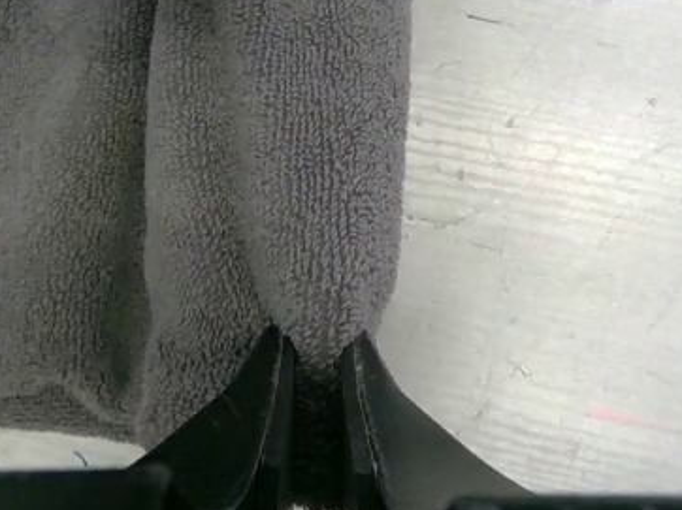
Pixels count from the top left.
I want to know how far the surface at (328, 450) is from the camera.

roughly 12.9 cm

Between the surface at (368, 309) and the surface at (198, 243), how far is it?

roughly 3.5 cm

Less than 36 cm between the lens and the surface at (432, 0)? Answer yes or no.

yes

